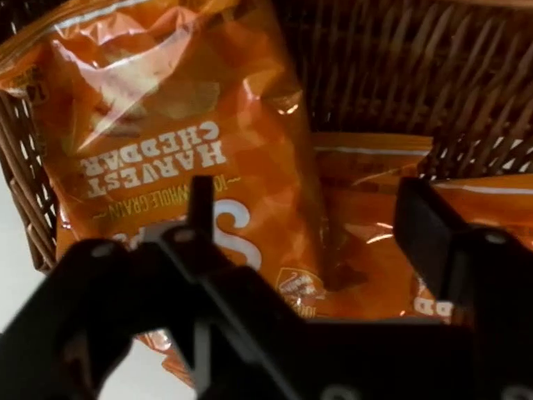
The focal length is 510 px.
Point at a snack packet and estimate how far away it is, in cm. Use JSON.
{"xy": [149, 70], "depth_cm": 19.0}
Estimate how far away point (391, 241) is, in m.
0.231
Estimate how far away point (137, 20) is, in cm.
18.6
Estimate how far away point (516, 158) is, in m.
0.226
